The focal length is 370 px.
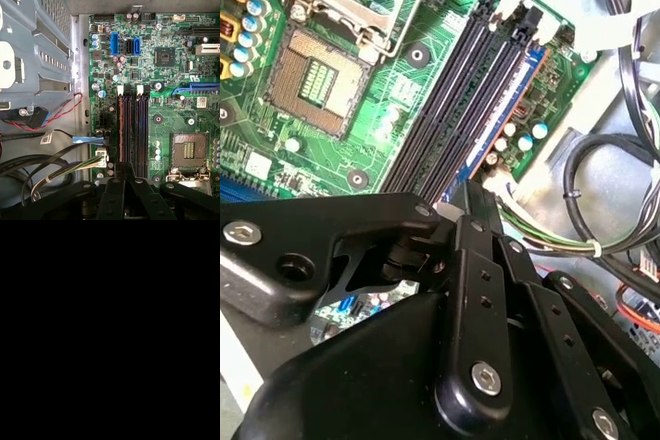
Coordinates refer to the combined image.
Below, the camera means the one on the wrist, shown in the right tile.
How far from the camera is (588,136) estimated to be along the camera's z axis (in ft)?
0.687

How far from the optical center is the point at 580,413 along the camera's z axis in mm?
64

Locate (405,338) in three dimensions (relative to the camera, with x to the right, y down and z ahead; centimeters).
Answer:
(-0.7, 2.3, 7.3)

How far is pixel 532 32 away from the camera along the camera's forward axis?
0.166 m

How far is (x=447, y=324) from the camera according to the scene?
7.5cm

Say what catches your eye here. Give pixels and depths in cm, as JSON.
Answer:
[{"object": "ram", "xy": [507, 107], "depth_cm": 16.5}]

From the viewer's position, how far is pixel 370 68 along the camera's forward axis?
7.19 inches

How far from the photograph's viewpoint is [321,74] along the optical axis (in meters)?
0.186

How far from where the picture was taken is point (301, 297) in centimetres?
6.7

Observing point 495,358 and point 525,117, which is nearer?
point 495,358

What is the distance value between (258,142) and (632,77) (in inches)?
7.56

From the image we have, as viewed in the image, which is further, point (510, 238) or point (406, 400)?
point (510, 238)

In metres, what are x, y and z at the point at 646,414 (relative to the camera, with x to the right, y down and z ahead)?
(0.046, 0.043, 0.079)

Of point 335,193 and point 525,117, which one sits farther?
point 335,193

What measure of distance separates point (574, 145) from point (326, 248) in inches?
6.97

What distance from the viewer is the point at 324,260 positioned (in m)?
0.076

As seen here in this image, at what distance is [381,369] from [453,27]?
16.4cm

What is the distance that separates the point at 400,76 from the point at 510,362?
0.158 metres
